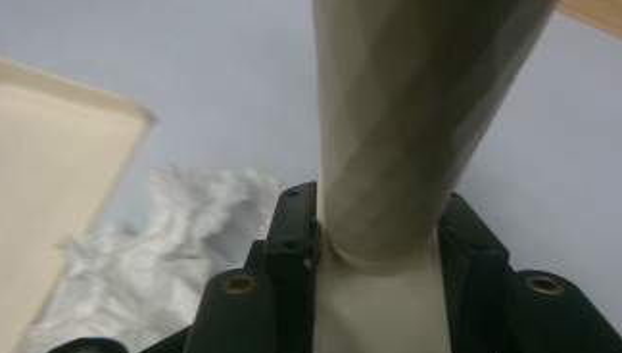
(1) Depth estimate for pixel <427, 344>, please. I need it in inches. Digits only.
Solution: 2.9
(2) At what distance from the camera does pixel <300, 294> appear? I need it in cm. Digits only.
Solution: 7.9
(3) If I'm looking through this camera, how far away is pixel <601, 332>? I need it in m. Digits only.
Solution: 0.058
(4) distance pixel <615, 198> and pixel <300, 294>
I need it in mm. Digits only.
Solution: 180
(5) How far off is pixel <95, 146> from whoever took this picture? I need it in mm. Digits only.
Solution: 217
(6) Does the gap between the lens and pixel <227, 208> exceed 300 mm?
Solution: no
